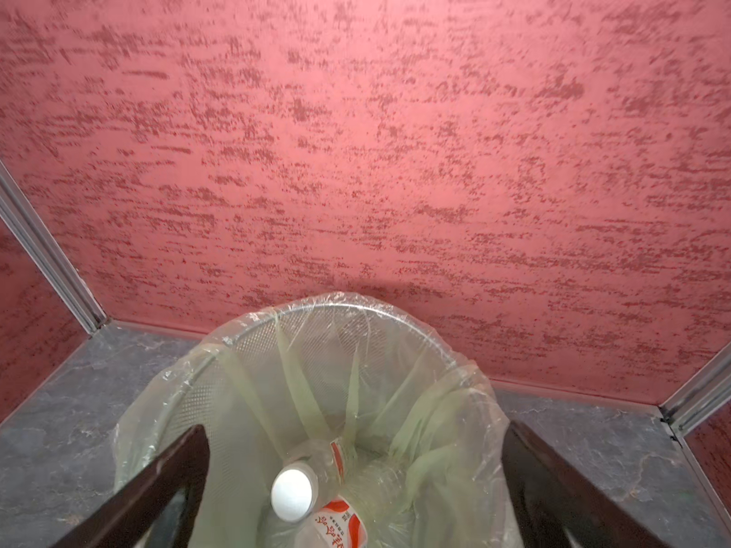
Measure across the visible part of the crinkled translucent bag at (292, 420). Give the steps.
Real span: about 29.5 cm
Edges: (120, 420), (507, 420)
Apparent span = 507 - 120 = 387 px
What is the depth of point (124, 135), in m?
0.439
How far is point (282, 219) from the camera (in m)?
0.470
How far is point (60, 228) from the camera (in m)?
0.587
